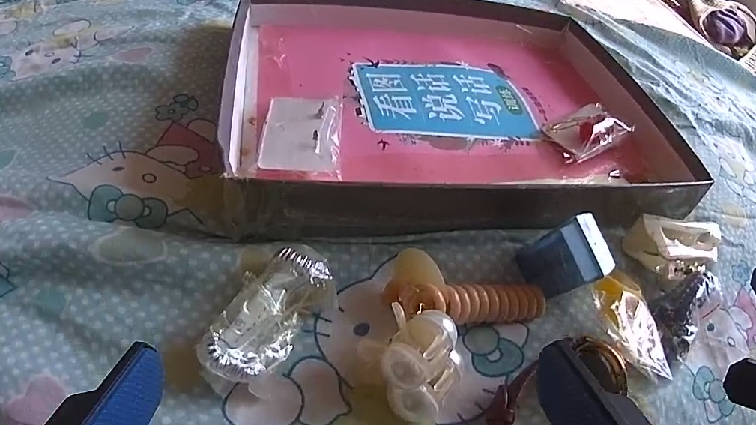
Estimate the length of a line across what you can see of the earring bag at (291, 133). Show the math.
Physical size ≈ 4.2 cm
Edges: (261, 132), (337, 136)
Size in the image = √((337 - 261)² + (136 - 132)²) = 76 px
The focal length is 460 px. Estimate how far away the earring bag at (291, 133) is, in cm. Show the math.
Distance = focal length × physical size / size in the image = 460 × 4.2 / 76 = 25.4 cm
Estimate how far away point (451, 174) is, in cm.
25.5
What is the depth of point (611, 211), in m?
0.231
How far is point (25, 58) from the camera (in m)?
0.294
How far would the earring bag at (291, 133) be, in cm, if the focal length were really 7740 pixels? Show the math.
Distance = focal length × physical size / size in the image = 7740 × 4.2 / 76 = 427.7 cm
